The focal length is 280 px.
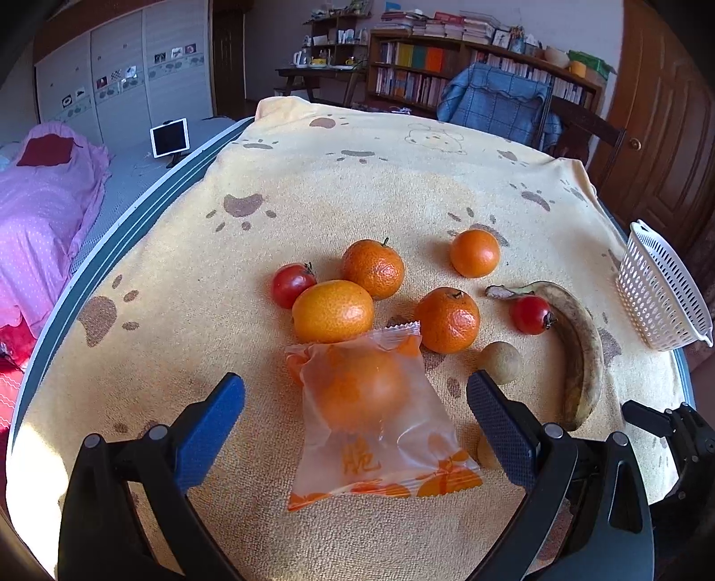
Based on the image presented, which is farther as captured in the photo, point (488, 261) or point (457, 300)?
point (488, 261)

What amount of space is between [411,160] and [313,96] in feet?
10.254

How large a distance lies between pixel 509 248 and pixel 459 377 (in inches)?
5.93

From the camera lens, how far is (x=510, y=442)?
0.223 ft

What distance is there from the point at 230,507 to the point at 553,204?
45.3cm

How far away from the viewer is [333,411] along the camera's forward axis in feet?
0.310

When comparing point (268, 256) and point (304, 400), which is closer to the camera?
point (304, 400)

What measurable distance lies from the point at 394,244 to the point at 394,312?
0.066 meters

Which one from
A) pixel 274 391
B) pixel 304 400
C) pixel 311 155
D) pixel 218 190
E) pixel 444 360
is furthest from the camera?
pixel 311 155

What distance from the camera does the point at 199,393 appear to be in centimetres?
12.9

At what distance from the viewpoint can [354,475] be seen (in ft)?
0.272

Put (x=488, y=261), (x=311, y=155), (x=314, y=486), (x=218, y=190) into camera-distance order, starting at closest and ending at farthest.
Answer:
(x=314, y=486) → (x=488, y=261) → (x=218, y=190) → (x=311, y=155)

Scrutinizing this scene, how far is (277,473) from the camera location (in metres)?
0.109

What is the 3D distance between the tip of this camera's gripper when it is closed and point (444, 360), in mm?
62

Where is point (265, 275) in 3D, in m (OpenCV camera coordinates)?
(-0.064, -0.014, 0.188)

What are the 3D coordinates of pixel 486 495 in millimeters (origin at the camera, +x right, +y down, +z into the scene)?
(69, 105, 104)

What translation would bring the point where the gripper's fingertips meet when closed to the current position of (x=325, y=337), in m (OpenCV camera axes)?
(-0.015, -0.013, 0.009)

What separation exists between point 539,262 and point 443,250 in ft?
0.350

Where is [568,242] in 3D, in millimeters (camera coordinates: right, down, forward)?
(254, -63, 251)

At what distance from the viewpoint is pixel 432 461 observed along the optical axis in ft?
0.290

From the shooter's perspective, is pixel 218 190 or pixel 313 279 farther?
pixel 218 190

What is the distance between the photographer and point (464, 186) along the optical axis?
28.1 centimetres

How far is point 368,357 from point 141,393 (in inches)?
5.44

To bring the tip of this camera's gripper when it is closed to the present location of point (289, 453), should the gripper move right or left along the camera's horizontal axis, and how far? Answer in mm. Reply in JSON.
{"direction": "left", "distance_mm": 32}

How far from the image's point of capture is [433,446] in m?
0.092

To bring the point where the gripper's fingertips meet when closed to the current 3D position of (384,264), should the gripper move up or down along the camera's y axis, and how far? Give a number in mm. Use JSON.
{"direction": "up", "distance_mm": 53}

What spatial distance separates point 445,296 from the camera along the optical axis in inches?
5.75
